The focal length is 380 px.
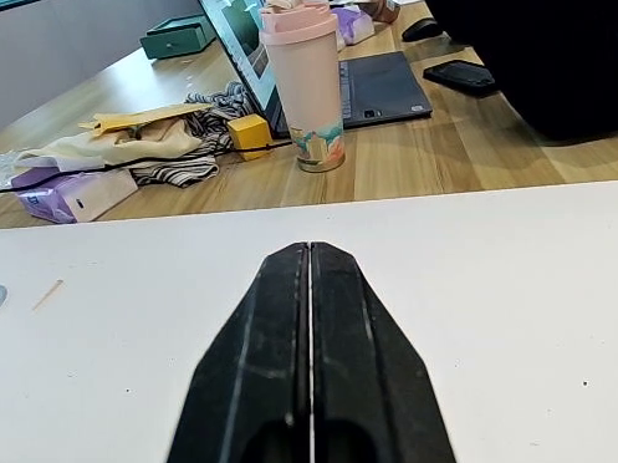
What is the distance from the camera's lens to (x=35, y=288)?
38.1 cm

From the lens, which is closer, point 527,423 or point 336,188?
point 527,423

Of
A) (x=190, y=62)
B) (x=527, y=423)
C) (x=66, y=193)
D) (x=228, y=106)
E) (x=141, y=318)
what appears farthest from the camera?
(x=190, y=62)

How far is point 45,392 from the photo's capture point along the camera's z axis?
277 mm

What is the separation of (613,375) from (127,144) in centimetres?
53.6

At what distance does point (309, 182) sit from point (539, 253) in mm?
267

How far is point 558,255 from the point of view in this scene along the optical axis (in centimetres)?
30.3

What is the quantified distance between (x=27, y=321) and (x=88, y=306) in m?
0.058

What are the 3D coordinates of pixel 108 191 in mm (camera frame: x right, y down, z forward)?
(-266, -54, 500)

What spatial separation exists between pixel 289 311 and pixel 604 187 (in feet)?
1.320

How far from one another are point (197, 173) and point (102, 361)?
30.0 cm

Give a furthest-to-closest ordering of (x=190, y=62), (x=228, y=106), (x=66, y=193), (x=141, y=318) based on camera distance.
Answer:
(x=190, y=62)
(x=228, y=106)
(x=66, y=193)
(x=141, y=318)

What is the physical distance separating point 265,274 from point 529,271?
0.927ft

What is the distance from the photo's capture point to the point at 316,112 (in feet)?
1.460

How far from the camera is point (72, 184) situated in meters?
0.470

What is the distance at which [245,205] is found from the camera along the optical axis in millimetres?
470

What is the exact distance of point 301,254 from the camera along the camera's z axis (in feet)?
0.279

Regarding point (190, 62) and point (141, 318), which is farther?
point (190, 62)

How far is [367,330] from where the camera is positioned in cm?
6.5

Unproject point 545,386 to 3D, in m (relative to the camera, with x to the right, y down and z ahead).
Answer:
(0.139, 0.092, 0.223)

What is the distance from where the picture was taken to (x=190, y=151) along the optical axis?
1.814 ft

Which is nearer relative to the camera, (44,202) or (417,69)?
(44,202)

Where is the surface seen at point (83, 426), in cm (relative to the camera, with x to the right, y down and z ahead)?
(-15.2, 13.2, 24.9)
